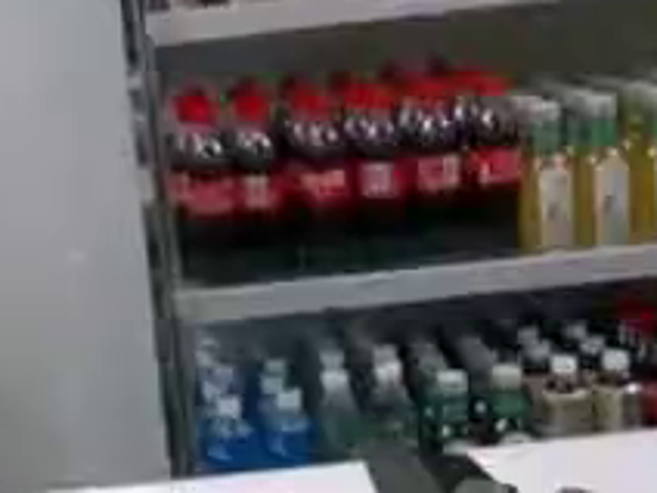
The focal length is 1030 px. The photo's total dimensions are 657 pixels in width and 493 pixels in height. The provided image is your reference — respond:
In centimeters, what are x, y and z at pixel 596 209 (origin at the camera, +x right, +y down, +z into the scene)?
(32.8, -4.9, 140.1)

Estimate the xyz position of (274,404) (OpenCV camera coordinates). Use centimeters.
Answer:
(-7.7, 20.9, 137.8)

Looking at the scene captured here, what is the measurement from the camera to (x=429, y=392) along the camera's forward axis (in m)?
1.423

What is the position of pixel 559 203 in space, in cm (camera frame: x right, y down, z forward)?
(28.2, -5.6, 139.2)

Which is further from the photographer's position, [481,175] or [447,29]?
[447,29]

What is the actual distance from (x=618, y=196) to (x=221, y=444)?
0.598 metres

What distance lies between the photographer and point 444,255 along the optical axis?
137.5 cm

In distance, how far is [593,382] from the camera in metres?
1.429

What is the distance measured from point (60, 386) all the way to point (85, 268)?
23.6cm

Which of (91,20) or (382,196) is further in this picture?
(91,20)

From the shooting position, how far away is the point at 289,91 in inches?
56.86

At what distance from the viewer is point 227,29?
4.273 ft

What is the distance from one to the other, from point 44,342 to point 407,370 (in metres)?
0.743

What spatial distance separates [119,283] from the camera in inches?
73.92

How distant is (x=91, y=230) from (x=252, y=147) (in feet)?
2.076

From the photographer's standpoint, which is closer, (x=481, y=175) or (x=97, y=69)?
(x=481, y=175)

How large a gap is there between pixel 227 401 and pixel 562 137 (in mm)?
554

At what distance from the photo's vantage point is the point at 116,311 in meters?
1.887

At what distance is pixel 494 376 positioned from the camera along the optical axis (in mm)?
1416

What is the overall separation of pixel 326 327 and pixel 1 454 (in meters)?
0.769

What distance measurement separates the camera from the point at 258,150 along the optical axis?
1.329 m
